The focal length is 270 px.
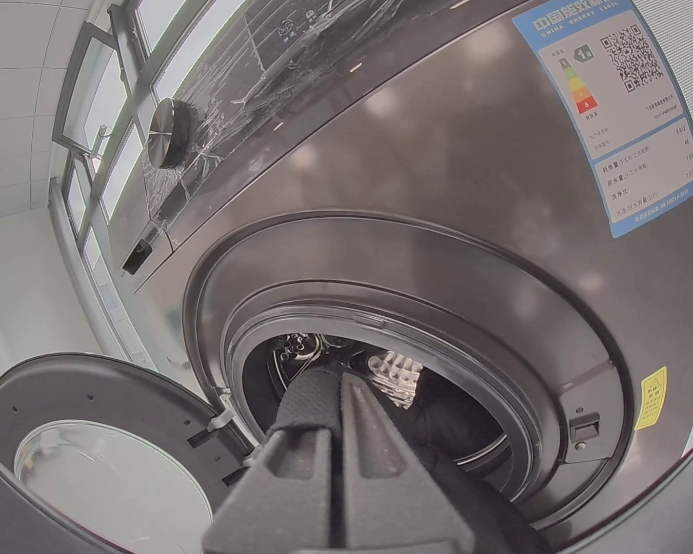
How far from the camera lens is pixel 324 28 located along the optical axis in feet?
0.325

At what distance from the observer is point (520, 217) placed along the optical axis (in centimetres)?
11.1

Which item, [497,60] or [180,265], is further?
[180,265]

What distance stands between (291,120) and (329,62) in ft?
0.130

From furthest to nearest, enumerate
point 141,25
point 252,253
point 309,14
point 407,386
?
1. point 141,25
2. point 407,386
3. point 252,253
4. point 309,14

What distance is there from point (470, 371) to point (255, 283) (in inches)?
6.76

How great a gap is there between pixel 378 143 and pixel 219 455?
406mm

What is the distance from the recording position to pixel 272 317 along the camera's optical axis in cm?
21.5

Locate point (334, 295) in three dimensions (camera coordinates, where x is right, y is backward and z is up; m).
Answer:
(-0.008, -0.185, -0.013)

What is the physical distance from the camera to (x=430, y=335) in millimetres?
163

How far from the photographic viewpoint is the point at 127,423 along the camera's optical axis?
0.859 ft

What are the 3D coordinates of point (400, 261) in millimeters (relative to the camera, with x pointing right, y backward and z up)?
(31, -151, 9)

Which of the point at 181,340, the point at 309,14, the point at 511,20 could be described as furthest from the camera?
the point at 181,340

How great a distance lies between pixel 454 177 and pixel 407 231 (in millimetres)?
38

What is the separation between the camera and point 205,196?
0.186 meters

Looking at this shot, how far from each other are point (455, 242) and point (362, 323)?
0.263ft

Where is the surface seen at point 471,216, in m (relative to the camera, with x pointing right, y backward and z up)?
(0.061, -0.121, 0.028)

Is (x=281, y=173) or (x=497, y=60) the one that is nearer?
(x=497, y=60)

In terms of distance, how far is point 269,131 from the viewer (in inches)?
5.57

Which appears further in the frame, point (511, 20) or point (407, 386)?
point (407, 386)

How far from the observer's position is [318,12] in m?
0.098

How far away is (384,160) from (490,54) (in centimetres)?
7.2

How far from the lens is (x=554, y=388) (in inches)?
5.63
